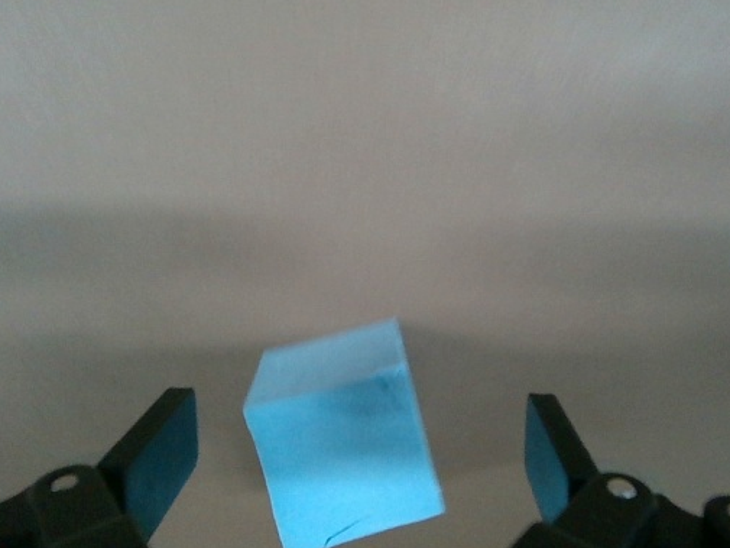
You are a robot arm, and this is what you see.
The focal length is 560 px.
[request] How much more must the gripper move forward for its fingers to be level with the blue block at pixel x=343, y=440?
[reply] 1.9cm
